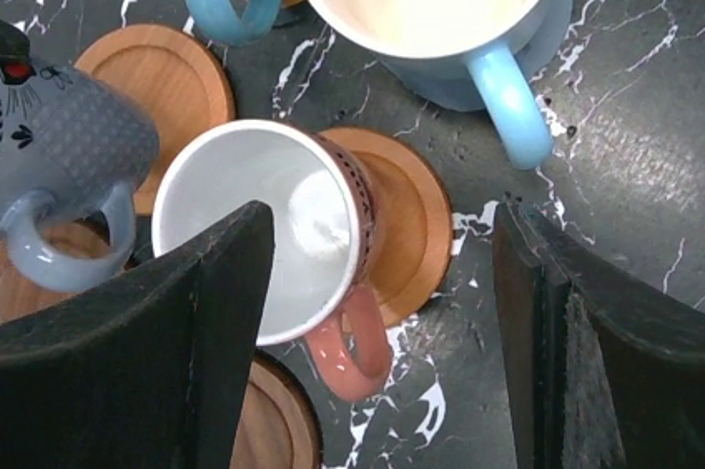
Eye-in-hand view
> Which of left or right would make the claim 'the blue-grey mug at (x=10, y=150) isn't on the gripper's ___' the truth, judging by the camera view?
right
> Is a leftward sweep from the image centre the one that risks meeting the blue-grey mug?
yes
